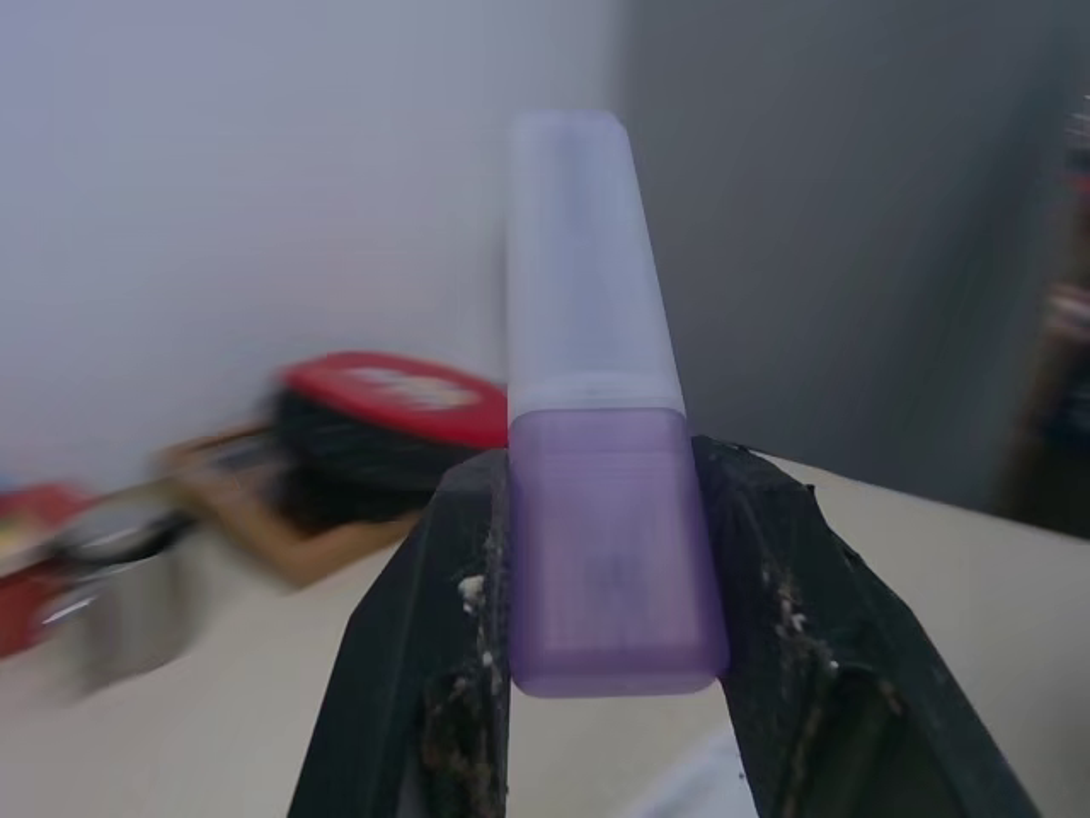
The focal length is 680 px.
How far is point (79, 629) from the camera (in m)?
0.355
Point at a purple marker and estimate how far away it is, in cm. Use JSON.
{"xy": [615, 595], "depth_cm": 8.2}
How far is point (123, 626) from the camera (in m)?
0.370
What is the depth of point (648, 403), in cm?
9.9
